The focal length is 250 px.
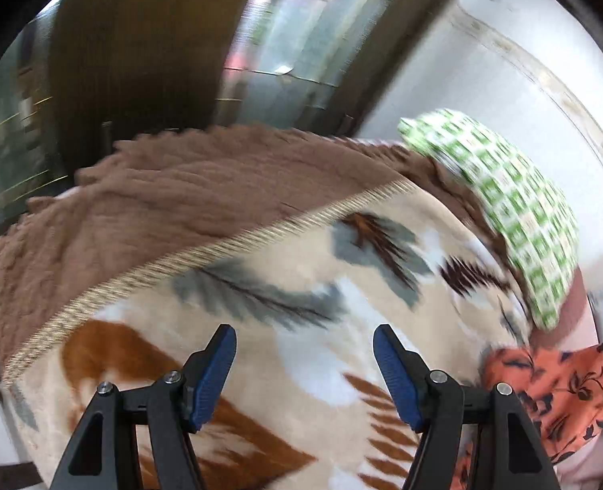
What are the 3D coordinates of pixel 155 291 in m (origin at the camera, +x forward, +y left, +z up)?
(0.129, 0.089, -0.027)

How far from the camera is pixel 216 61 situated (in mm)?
412

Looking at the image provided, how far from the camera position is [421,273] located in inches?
10.35

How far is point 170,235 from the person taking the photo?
154 mm

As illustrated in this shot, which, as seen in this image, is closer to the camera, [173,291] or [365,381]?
[173,291]

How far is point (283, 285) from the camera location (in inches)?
6.83

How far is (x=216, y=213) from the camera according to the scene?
181 mm

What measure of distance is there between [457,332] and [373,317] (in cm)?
13.3

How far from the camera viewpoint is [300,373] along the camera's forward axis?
0.465 ft

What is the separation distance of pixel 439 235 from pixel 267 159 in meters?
0.247

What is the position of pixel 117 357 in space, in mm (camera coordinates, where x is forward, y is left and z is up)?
(97, 104, -60)

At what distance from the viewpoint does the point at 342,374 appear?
0.506ft

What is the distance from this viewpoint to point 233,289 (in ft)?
0.505

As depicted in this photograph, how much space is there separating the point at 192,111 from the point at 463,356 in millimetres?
690

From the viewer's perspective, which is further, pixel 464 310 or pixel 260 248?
pixel 464 310

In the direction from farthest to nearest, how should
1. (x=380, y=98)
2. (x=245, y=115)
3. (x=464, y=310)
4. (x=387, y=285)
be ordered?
1. (x=380, y=98)
2. (x=245, y=115)
3. (x=464, y=310)
4. (x=387, y=285)

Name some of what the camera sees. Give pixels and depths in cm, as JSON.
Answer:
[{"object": "blanket", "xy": [304, 277], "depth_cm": 18.6}]
